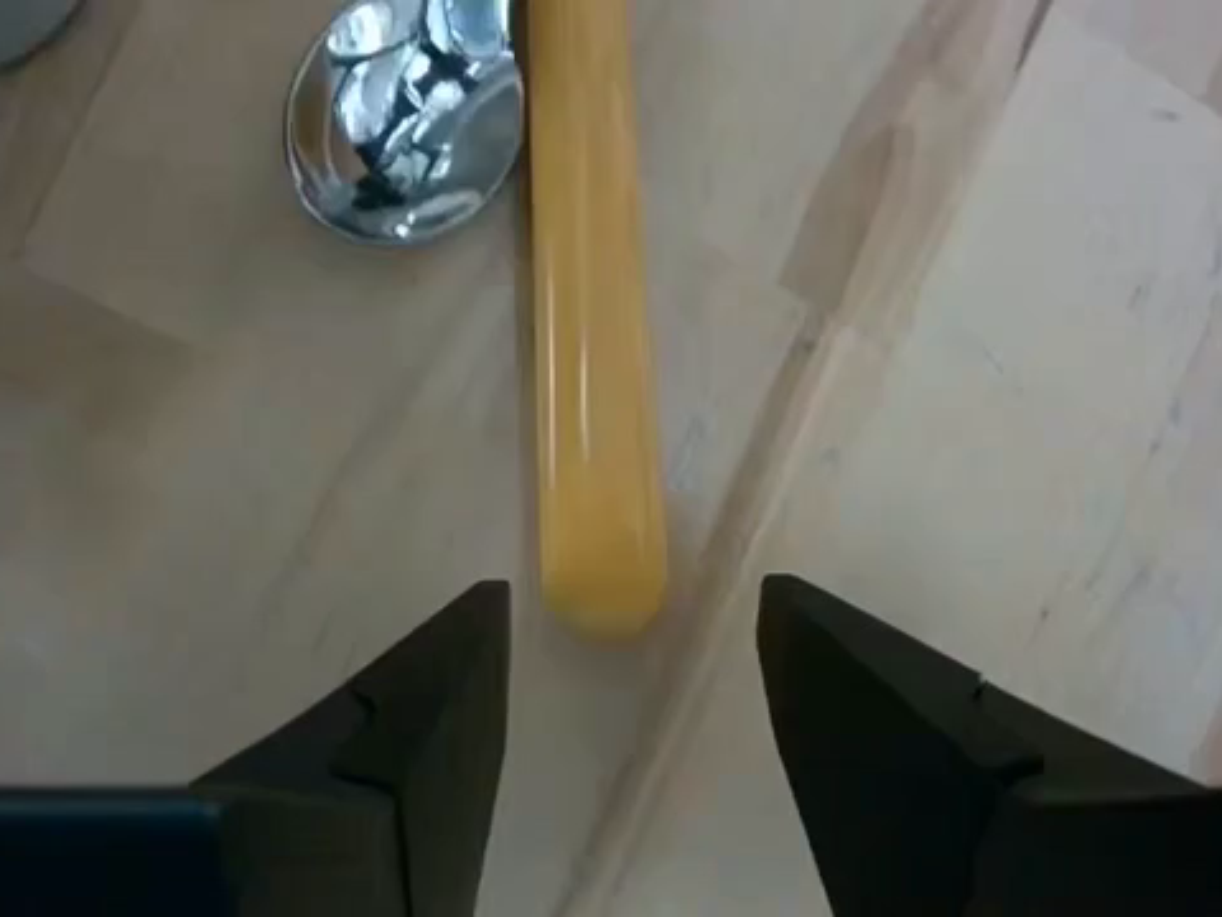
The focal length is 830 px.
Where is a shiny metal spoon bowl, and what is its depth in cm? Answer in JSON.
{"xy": [398, 123], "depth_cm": 10.7}
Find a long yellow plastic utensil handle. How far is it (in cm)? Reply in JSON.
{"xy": [586, 334], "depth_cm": 11.4}
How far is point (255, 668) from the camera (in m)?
0.117
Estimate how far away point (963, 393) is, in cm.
13.5
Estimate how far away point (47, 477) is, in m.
0.110
